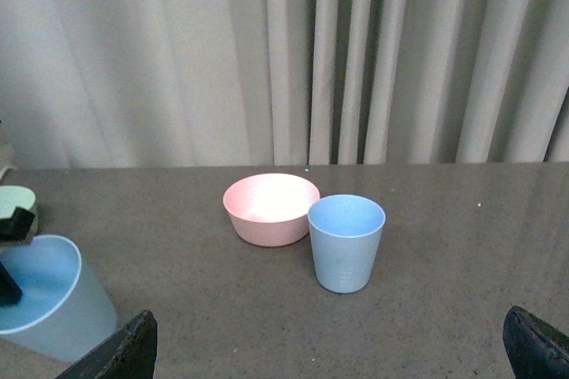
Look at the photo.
A grasp on the cup at 347,223 requires a jaw opening of about 0.066 m.
The camera sees the cup at 347,223 at a depth of 0.460 m.
The maximum extent of the cup at 347,223 is roughly 0.103 m.
The estimated distance from the pink bowl at 267,205 to the cup at 347,223 is 0.155 m.
